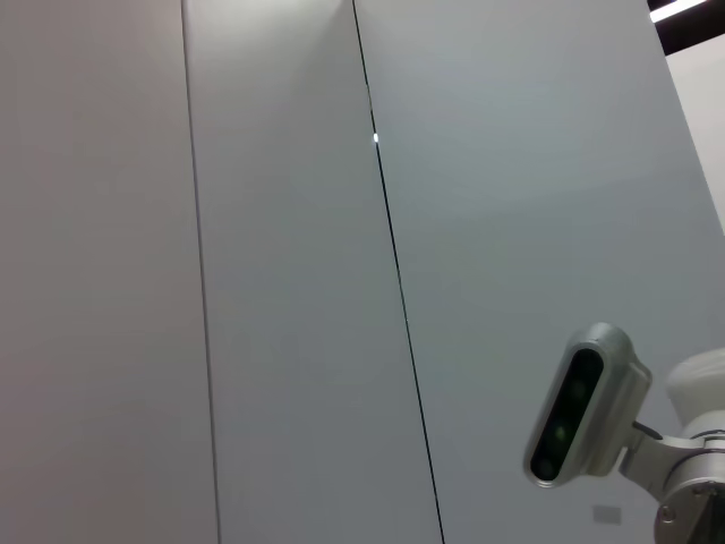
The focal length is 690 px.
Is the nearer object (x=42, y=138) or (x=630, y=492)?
(x=42, y=138)

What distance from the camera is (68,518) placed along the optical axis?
409 mm

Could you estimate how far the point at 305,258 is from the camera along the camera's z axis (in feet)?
2.364

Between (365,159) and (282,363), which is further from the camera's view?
(365,159)

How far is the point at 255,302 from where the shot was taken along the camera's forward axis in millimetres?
630

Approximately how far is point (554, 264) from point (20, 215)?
0.600 m

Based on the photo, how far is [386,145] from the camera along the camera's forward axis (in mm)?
943

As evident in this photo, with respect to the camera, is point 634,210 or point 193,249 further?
point 634,210

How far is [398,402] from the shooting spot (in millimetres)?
807

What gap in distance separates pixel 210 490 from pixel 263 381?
11.6 cm

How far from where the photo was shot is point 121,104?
55.3cm

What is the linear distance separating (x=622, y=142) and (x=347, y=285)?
0.367 m

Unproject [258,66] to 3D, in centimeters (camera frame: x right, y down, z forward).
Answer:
(-10.4, -22.6, 74.8)

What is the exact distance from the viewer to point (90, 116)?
0.519m

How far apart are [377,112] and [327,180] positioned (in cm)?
19.7

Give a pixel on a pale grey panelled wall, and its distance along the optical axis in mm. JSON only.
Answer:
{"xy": [283, 272], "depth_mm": 682}

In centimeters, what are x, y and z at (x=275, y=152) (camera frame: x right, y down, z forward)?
(-8.4, -13.0, 73.0)

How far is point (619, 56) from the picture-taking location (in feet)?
2.741
